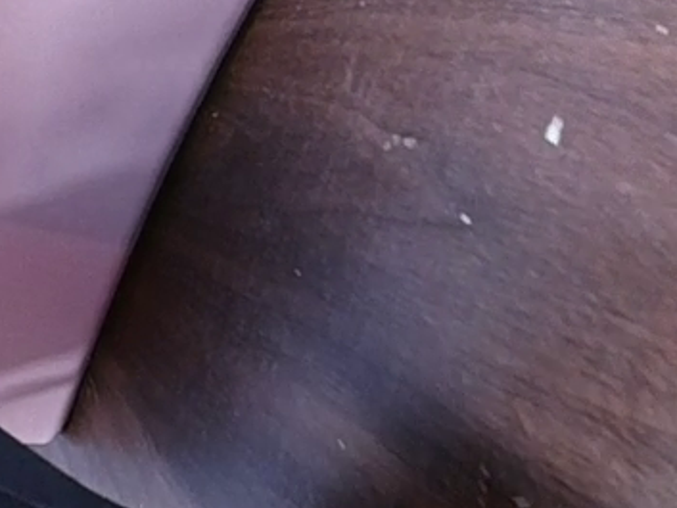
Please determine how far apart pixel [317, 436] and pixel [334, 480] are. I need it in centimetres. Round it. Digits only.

1

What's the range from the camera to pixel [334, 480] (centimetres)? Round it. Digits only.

12

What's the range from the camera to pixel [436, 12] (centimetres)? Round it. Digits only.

13

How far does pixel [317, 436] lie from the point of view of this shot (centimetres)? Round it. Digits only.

13

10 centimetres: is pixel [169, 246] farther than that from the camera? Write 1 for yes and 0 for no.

1

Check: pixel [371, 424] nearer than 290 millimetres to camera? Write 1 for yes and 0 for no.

1

